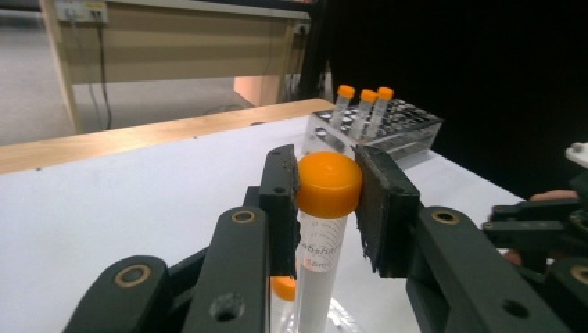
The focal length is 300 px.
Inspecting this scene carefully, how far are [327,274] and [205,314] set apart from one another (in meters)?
0.087

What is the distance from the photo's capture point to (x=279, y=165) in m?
0.095

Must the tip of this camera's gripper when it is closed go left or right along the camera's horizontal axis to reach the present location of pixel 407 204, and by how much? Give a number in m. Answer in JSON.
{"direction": "right", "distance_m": 0.020}

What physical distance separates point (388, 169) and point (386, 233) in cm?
2.1

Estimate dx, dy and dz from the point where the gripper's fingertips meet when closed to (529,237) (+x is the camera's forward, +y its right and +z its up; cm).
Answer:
(10.5, 16.1, -5.0)

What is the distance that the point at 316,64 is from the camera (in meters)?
1.593

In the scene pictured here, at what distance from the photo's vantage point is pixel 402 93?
4.153 ft

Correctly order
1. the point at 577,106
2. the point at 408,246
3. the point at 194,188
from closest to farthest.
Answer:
the point at 408,246 → the point at 194,188 → the point at 577,106

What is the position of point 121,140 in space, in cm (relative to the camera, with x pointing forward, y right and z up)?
(47.2, -27.1, 4.1)

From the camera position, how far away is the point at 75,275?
10.27 inches

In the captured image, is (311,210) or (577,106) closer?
(311,210)

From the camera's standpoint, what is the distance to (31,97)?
1.802 meters

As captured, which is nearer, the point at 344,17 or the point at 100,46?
the point at 100,46

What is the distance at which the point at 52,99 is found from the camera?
1835 mm

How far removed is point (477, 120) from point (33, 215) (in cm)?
116.3

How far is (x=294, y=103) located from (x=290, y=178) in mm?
661

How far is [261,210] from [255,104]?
7.516 feet

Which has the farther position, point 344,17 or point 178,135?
point 344,17

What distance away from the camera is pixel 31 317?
0.229m

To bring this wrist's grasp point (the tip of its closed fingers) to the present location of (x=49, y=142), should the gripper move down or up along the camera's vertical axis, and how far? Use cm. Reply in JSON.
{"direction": "up", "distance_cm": 3.8}

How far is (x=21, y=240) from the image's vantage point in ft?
0.915

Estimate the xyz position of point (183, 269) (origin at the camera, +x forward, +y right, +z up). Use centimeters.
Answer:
(6.9, -2.5, -2.4)

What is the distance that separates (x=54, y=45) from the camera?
4.174ft

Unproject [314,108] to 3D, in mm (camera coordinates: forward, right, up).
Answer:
(726, 50, 139)

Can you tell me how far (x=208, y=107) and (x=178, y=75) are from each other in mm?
583

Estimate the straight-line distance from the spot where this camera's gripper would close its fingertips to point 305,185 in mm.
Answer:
15

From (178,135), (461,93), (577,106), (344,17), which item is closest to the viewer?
(178,135)
